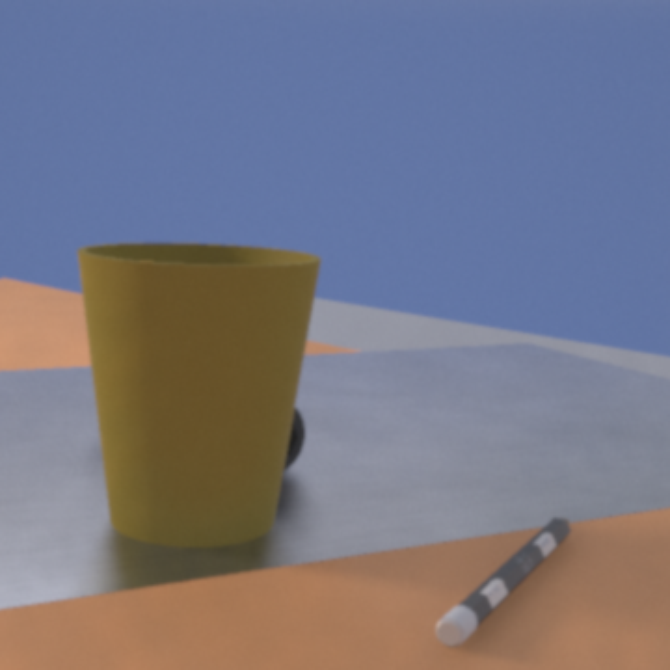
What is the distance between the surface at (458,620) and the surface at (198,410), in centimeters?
11.2 centimetres
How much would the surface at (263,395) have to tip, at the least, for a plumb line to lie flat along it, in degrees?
8 degrees
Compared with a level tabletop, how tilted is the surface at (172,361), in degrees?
83 degrees
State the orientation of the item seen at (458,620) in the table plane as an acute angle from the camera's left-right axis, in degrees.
63 degrees
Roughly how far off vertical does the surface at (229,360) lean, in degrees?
7 degrees
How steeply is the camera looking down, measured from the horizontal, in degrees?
9 degrees
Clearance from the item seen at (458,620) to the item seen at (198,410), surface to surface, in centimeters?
8.6 centimetres
